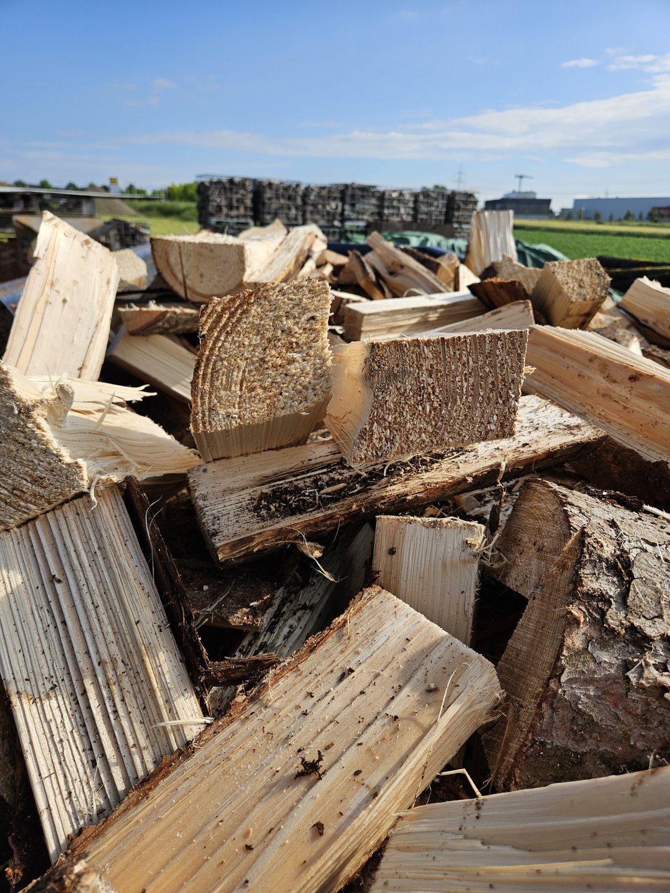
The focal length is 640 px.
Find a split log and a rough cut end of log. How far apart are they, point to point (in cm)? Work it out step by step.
Split log: pixel (349, 494), depth ≈ 41.9 cm
Rough cut end of log: pixel (425, 393), depth ≈ 39.0 cm
Difference across the image ≈ 7.8 cm
Depth difference = 41.9 - 39.0 = 2.9 cm
Straight-line distance = sqrt(difference across the image^2 + depth difference^2) = sqrt(7.8^2 + 2.9^2) = 8.3 cm
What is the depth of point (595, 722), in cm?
31.4
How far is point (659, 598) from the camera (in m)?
0.342
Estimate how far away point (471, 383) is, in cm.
39.6
